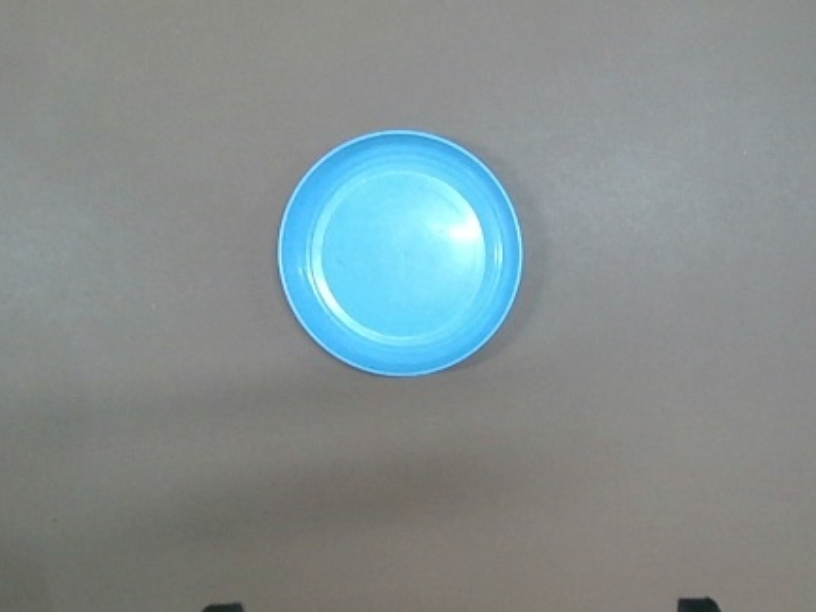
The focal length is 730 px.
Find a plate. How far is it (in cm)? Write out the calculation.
Location: (399, 231)
Opposite edges: (401, 131), (401, 374)
Apparent size = 374 − 131 = 243 px
Physical size ≈ 19.7 cm
Depth = focal length × physical size ÷ apparent size = 730 × 19.7 ÷ 243 = 59.2 cm
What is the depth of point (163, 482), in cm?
62.9
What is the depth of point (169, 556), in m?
0.635
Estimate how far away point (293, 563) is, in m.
0.636
